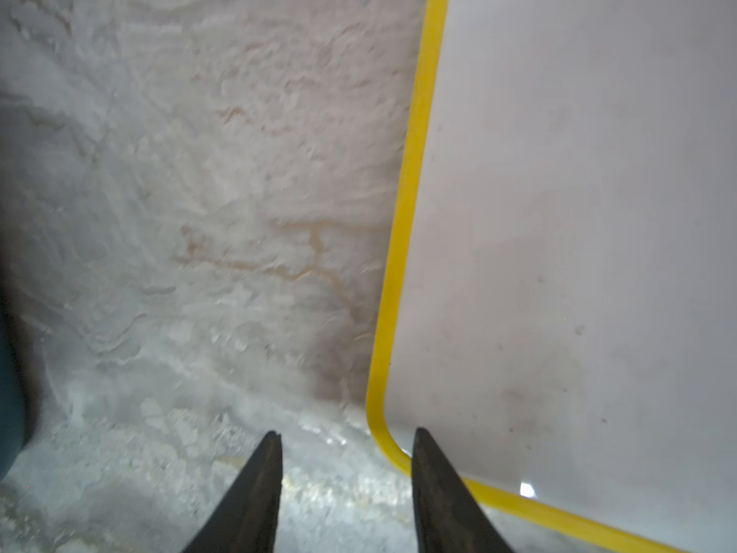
**Question:** Which object has the greater depth, the spot at pixel (636, 170) or the spot at pixel (35, 322)? Format: JSON
**Answer:** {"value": "spot at pixel (35, 322)"}

**Question:** Compared to the spot at pixel (256, 37), how much farther from the lens is the spot at pixel (24, 232), in cm? Format: JSON
**Answer:** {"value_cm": 3.0}

**Question:** Need to know the nearer one: the spot at pixel (170, 52) or the spot at pixel (697, 283). Format: JSON
**Answer:** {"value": "spot at pixel (697, 283)"}

**Question:** If I'm looking through this camera, how far away is the yellow-edged whiteboard seen at (618, 238), in cm? Format: JSON
**Answer:** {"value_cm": 8.7}

**Question:** Estimate how far from the lens the spot at pixel (496, 503) is. (in cm) Format: JSON
**Answer:** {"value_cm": 9.8}

**Question:** What's the spatial distance between the spot at pixel (496, 503) and the yellow-edged whiteboard seen at (618, 238), in cm? Format: JSON
**Answer:** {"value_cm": 8.0}

